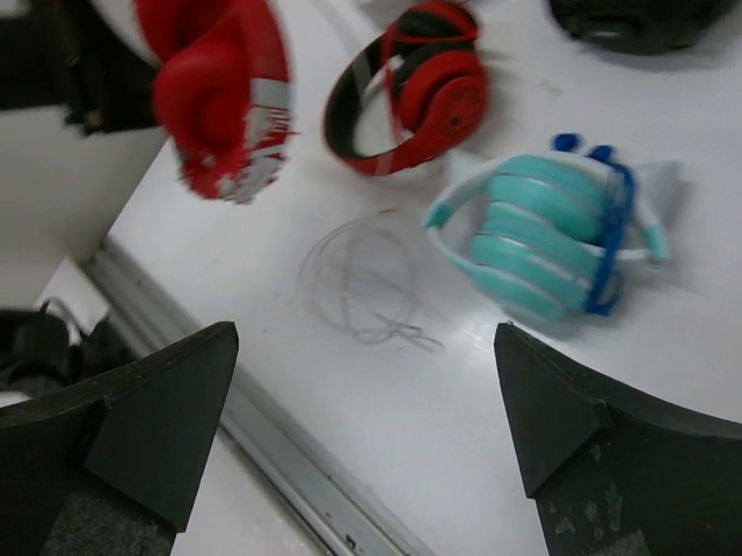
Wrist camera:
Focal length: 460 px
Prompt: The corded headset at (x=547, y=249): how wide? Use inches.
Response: Approx. 5.1 inches.

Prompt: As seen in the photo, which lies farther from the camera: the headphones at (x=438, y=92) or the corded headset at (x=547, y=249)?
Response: The headphones.

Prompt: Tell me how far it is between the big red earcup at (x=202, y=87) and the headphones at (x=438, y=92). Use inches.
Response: Approx. 7.5 inches.

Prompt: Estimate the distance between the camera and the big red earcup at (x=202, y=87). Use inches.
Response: Approx. 10.8 inches.

